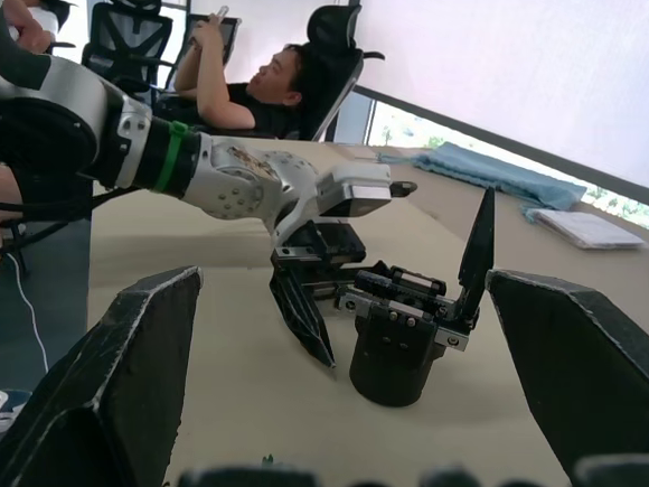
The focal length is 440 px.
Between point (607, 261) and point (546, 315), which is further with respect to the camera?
point (607, 261)

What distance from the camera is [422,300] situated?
0.242 metres

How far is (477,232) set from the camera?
212 mm

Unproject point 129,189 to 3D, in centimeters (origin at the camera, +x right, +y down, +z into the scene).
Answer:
(-15.4, -4.2, 34.6)

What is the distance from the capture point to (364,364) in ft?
0.834

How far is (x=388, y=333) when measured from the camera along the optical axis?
237 millimetres

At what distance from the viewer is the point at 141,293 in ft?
0.251

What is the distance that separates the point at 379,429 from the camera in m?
0.244

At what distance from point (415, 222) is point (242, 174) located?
10.68 inches

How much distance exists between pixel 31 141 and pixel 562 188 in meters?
0.715

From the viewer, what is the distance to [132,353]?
6.6cm

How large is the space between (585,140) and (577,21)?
269 millimetres

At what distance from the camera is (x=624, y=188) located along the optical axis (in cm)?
84.1

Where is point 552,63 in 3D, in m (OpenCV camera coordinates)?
(0.520, -0.411, 0.995)

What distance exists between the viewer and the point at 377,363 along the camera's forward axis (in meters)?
0.247

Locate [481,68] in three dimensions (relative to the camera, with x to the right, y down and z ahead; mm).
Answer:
(420, -465, 1165)

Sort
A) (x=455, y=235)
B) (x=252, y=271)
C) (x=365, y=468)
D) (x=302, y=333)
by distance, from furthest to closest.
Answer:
(x=455, y=235) → (x=252, y=271) → (x=302, y=333) → (x=365, y=468)

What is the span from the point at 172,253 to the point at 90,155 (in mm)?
118

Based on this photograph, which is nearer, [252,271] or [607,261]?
[252,271]

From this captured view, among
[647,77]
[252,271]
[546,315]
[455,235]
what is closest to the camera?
[546,315]

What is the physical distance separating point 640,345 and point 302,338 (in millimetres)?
230

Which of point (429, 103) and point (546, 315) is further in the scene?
point (429, 103)
